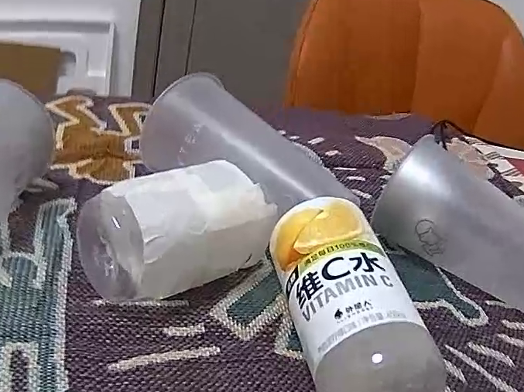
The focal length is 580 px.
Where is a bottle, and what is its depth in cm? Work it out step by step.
Position in the image: (352, 315)
Edge pixels: (300, 343), (406, 290)
Apparent size = √((406 − 300)² + (343 − 290)²) = 119 px
Real size ≈ 5.6 cm
Distance = focal length × real size ÷ apparent size = 580 × 5.6 ÷ 119 = 27.3 cm
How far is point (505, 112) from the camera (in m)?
0.880
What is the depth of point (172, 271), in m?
0.300
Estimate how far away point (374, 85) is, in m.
0.849
